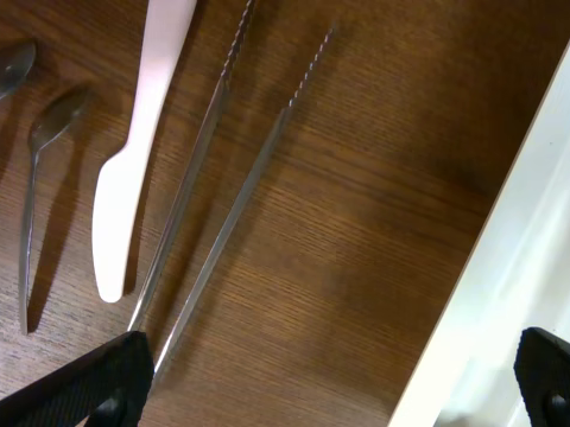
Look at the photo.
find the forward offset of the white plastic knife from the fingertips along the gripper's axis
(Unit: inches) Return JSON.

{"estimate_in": 4.0}

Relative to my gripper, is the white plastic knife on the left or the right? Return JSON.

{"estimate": "left"}

